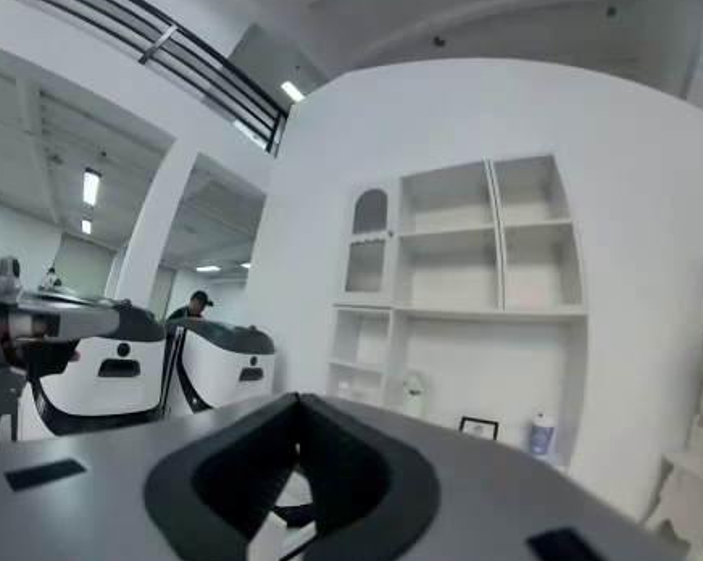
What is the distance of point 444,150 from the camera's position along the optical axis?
53.22 inches

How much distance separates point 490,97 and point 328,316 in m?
1.752

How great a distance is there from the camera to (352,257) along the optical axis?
115.2 cm

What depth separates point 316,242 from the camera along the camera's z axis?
166.0 cm

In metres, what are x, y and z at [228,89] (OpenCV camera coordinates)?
(-1.316, -2.208, 2.083)

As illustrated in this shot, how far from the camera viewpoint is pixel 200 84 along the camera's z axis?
1743mm

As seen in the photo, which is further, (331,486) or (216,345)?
(216,345)

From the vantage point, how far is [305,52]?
2877 millimetres

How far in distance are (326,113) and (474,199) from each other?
1.758 metres

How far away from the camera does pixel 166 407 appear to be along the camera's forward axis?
0.933 metres

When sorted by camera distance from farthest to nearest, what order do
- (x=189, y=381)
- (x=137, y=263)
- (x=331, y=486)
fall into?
1. (x=137, y=263)
2. (x=189, y=381)
3. (x=331, y=486)

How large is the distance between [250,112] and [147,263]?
2077mm

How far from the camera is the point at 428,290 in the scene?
1189mm

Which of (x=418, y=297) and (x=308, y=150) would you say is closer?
(x=418, y=297)

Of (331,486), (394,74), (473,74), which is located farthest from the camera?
(394,74)

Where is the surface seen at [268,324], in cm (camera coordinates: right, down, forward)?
(-59.9, 33.0, 168.3)

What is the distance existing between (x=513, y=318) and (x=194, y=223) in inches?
165.79

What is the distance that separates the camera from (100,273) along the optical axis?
4146 mm

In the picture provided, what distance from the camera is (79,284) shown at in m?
3.673

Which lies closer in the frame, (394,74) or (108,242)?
(394,74)

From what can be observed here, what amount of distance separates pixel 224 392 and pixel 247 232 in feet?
10.462

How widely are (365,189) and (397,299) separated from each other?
23.52 inches

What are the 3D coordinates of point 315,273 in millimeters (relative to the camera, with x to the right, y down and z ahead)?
(-238, -48, 1591)
